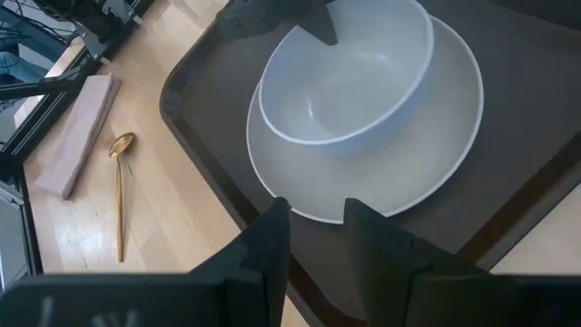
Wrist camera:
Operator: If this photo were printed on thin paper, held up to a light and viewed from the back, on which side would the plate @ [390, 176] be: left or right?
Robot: left
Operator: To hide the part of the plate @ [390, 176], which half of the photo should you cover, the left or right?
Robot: right
